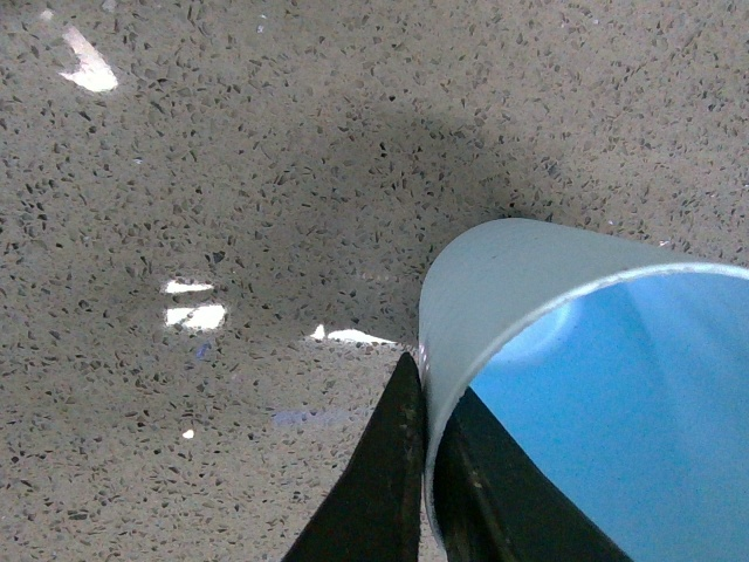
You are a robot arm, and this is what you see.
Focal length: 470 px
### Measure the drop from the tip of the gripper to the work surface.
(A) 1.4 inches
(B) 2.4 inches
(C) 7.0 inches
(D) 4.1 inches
B

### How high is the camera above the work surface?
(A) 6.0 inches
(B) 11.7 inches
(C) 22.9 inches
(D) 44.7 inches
A

